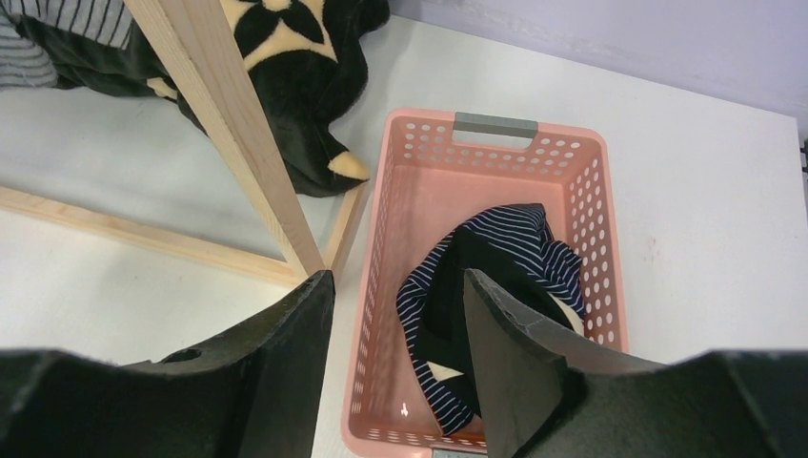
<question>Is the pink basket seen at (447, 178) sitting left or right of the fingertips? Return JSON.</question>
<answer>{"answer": "right"}</answer>
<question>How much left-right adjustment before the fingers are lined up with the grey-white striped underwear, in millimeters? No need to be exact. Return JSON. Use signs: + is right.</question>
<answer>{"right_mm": -277}</answer>
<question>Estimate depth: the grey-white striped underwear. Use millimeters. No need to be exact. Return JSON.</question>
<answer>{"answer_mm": 372}</answer>
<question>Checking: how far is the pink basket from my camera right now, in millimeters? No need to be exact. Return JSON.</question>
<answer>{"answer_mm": 455}</answer>
